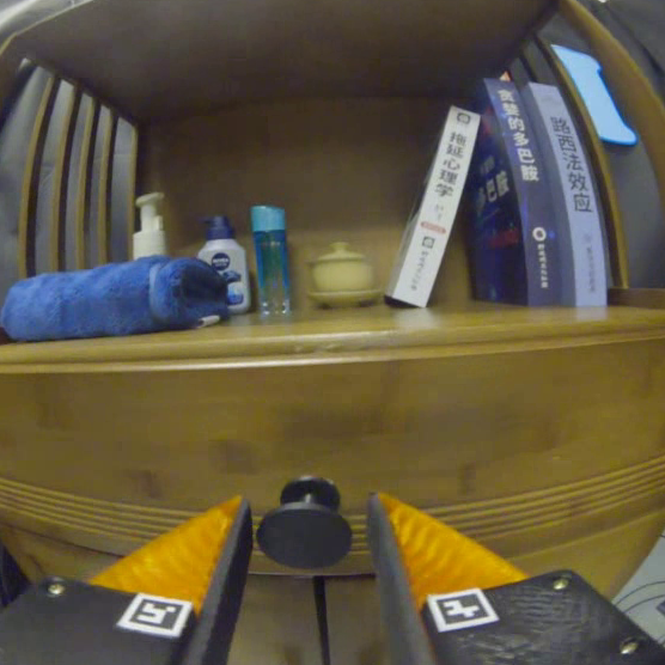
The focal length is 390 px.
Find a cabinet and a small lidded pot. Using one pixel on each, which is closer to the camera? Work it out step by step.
Cabinet: pixel (304, 623), depth ≈ 17.8 cm
Small lidded pot: pixel (342, 275), depth ≈ 40.9 cm
Depths: 17.8 < 40.9
Closer: cabinet
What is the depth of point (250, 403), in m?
0.167
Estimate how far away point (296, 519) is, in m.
0.131
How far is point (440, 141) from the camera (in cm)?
32.2
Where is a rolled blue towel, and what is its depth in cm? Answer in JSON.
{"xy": [110, 298], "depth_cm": 24.0}
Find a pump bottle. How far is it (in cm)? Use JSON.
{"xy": [150, 226], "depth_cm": 44.4}
